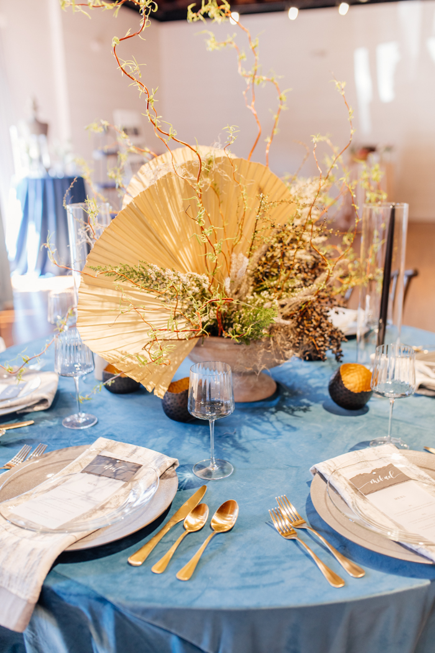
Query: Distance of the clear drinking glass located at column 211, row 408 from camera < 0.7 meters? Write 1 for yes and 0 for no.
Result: 0
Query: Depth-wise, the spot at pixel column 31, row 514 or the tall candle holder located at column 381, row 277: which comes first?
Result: the spot at pixel column 31, row 514
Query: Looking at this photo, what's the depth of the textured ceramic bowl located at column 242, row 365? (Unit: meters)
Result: approximately 1.497 meters
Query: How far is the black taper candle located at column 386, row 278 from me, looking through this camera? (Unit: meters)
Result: approximately 1.632 meters
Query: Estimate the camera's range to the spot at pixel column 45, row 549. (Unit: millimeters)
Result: approximately 1052 millimeters
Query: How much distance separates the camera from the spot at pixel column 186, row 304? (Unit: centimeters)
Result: approximately 144.1 centimeters
